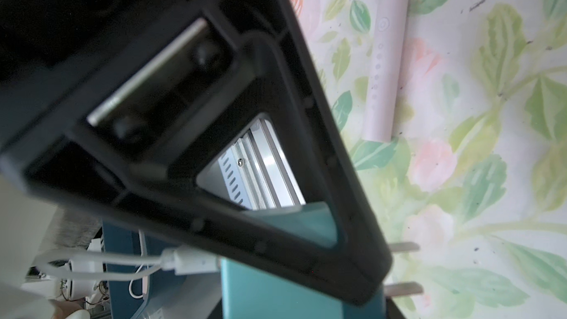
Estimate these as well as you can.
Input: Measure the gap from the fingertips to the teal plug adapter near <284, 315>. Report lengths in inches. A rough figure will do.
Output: 1 inch
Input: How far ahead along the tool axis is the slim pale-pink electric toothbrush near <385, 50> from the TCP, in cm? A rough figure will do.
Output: 17 centimetres
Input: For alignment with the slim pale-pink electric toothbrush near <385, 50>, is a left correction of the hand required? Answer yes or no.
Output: no
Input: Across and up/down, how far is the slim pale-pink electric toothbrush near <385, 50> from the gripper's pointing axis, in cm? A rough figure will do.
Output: 6 centimetres right / 5 centimetres up
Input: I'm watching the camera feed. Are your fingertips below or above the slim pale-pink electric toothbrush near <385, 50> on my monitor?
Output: below
